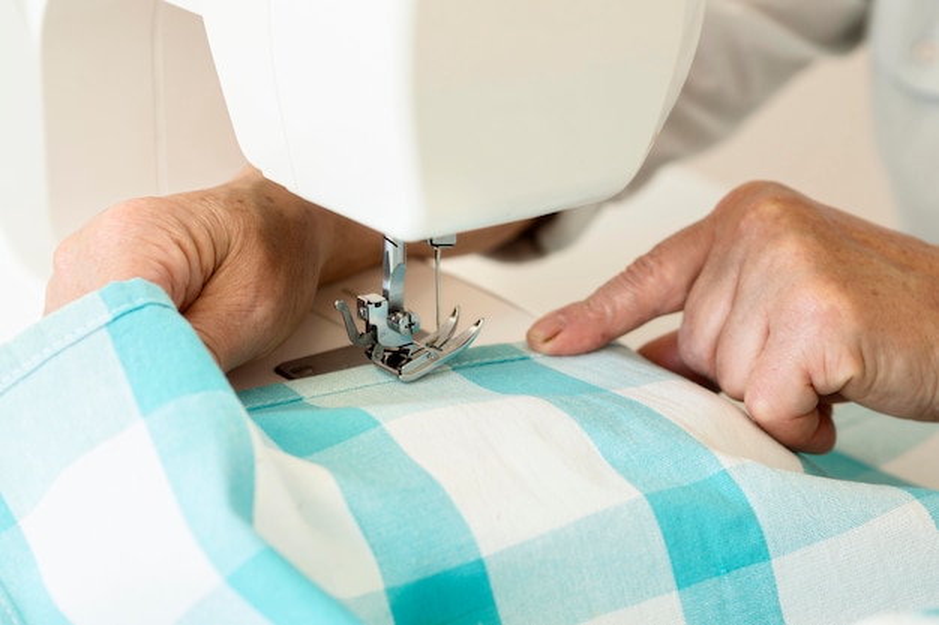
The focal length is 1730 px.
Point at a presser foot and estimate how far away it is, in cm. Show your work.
Pixel: (413, 349)
Edges: (351, 342), (468, 346)
Apparent size = √((468 - 351)² + (346 - 342)²) = 117 px
Actual size ≈ 3.0 cm
Distance = focal length · actual size / apparent size = 1730 · 3.0 / 117 = 44.4 cm
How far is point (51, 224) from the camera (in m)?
0.472
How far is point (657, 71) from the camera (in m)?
0.399
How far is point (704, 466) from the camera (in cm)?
40.8
